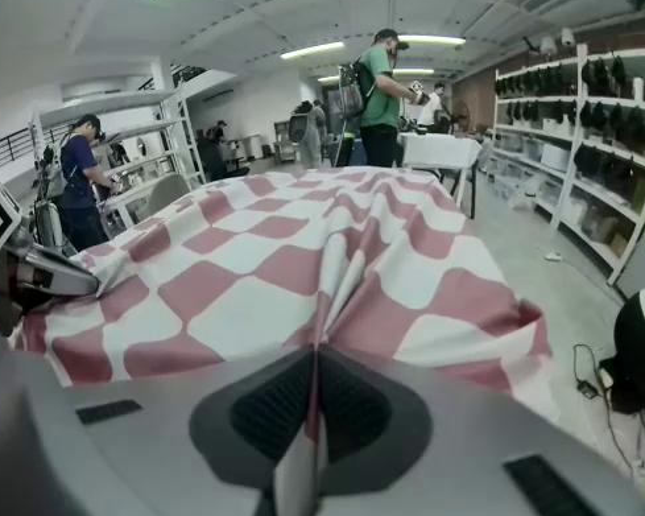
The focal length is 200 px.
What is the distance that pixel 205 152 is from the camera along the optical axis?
105.88 inches

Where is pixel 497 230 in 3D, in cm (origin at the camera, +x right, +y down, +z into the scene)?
(176.5, -25.8, 160.3)

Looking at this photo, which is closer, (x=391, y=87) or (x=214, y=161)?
(x=391, y=87)

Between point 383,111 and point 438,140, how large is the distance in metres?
0.549

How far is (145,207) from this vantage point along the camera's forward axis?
1.061 meters

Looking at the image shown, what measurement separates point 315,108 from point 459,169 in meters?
2.230

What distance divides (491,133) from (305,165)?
3903mm

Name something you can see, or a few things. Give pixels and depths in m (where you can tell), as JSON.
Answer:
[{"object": "tablecloth", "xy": [331, 239]}, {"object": "person", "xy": [380, 94], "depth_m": 1.120}]

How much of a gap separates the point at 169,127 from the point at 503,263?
4552mm

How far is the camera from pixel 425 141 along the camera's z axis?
137.6 cm

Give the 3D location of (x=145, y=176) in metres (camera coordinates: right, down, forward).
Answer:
(-4.354, -1.961, 3.672)

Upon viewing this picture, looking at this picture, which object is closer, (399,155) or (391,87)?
(391,87)

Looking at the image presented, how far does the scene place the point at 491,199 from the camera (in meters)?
2.206

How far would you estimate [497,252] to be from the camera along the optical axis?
1.345 meters

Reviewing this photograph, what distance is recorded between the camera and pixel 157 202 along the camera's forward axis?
1.106m

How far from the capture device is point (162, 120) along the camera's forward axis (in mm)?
1916

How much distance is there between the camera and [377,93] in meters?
1.118
